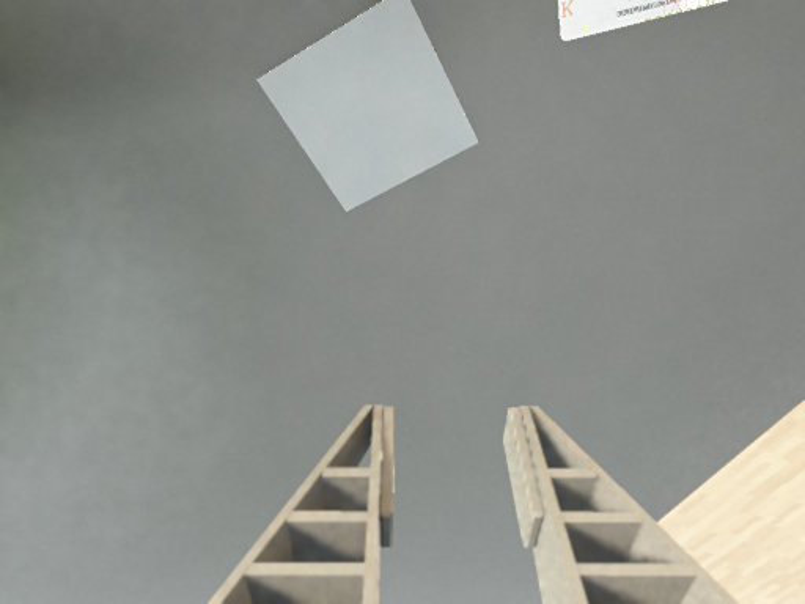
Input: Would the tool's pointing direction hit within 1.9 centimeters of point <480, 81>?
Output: nope
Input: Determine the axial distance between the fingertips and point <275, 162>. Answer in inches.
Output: 9.5 inches
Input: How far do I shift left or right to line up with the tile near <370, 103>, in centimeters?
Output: left: 2.5 centimeters
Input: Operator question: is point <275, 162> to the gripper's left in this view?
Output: yep
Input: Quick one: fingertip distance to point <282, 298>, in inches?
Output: 11.6 inches
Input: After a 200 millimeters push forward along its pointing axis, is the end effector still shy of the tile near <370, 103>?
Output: yep
